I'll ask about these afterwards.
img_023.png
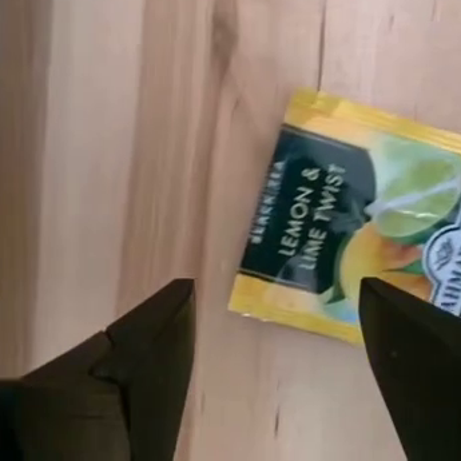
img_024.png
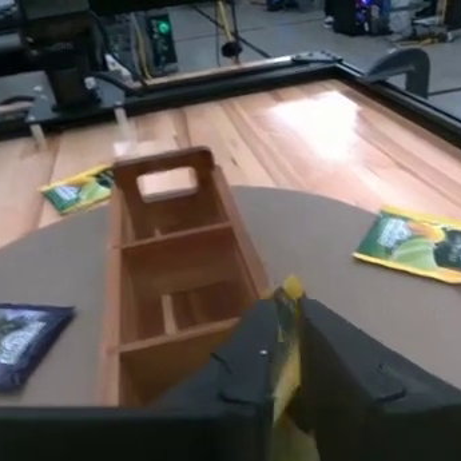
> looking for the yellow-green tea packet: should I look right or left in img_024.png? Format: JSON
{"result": "left"}
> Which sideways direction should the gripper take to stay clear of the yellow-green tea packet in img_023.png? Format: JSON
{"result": "left"}
